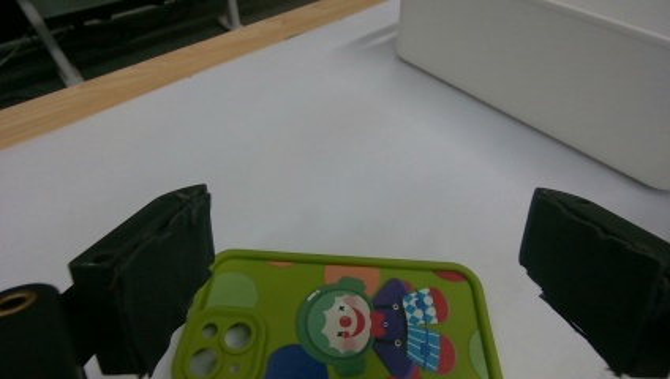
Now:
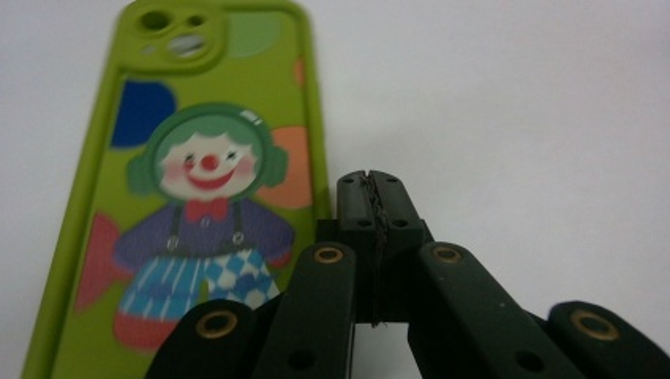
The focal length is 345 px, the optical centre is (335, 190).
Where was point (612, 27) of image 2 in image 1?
[499, 244]
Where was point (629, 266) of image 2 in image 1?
out of view
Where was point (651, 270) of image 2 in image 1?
out of view
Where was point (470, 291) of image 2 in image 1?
on the gripper
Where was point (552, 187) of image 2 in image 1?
out of view
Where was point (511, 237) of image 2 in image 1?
out of view
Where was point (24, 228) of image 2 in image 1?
out of view
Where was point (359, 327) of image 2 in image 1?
out of view
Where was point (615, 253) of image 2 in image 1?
out of view
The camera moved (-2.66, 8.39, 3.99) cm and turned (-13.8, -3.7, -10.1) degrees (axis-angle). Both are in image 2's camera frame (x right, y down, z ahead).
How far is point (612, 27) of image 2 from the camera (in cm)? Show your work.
Match in image 1: (499, 244)
Lens distortion: small
Without the rotation = (499, 244) rotated by (13.8, 3.7, 10.1) degrees = (519, 191)
Disparity in y = 191 − 27 = 164 px
Pixels from centre = 191 − 190 = 1 px
Depth = (focal length × move down − pixels from centre × move ahead) / disparity = (345 × 8.39 − 1 × 3.99) / 164 = (2894.55 − 3.99) / 164 = 2890.56 / 164 = 17.6 cm
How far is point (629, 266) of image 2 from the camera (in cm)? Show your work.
Match in image 1: out of view, so can't triangulate
Estimated depth ≈ 11.6 cm
